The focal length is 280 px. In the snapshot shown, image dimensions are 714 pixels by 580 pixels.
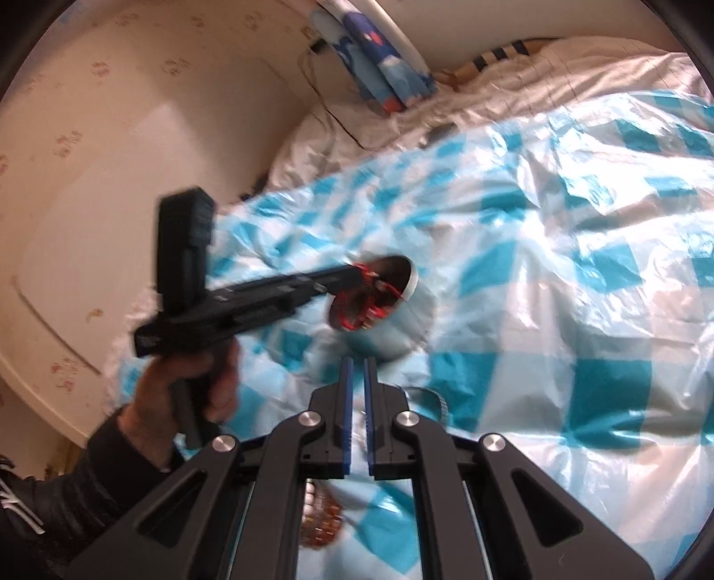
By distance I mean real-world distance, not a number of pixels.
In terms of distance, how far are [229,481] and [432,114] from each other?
80.3 centimetres

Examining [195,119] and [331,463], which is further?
[195,119]

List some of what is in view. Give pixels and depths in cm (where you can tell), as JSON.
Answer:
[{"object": "silver bangle", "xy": [435, 399]}, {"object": "tin", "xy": [402, 312], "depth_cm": 22.2}]

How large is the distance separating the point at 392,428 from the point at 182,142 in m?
1.07

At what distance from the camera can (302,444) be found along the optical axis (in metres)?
0.07

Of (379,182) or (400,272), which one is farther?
(379,182)

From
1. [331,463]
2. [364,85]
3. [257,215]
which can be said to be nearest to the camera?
[331,463]

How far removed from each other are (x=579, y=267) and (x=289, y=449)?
0.22 m

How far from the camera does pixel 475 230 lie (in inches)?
10.88

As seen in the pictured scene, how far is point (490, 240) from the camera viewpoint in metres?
0.25

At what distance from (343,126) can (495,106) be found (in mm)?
472

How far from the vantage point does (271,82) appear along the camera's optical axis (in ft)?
2.97

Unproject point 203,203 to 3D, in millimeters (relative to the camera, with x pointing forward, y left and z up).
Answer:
(161, 108, 66)

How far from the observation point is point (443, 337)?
21.2 centimetres

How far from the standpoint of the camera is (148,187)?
2.115ft

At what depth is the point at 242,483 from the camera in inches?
2.39

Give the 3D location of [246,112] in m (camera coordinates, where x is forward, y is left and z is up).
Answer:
(0.855, 0.452, 0.757)

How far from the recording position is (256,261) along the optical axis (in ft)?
1.79
